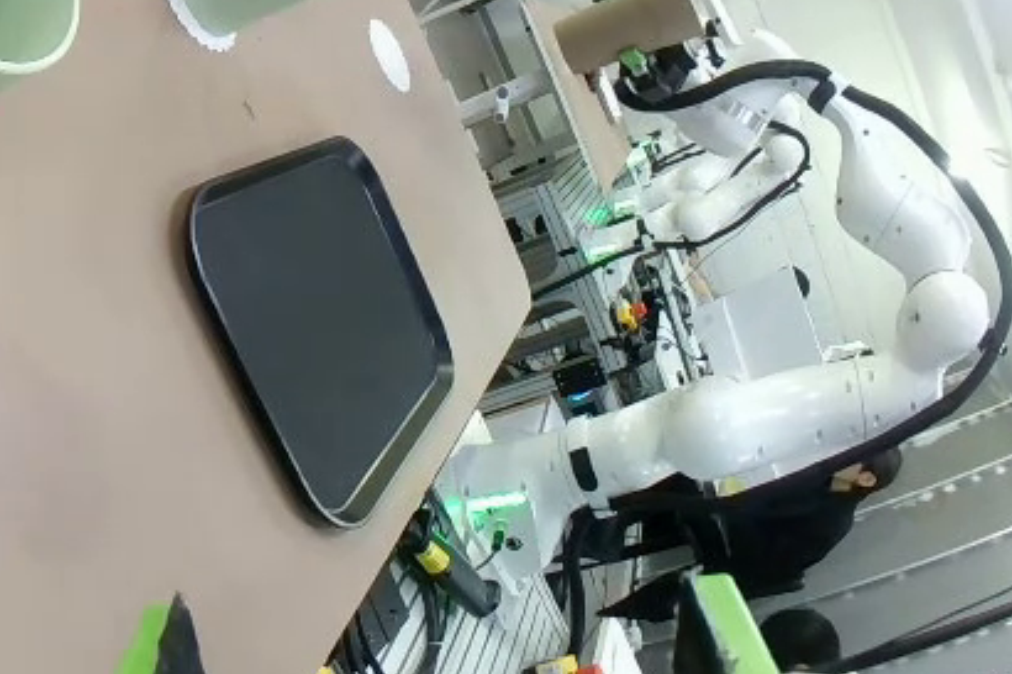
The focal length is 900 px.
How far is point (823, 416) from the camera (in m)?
1.017
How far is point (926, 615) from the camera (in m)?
3.660
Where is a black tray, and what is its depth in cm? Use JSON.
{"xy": [297, 250], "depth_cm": 67.8}
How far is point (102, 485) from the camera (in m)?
0.422
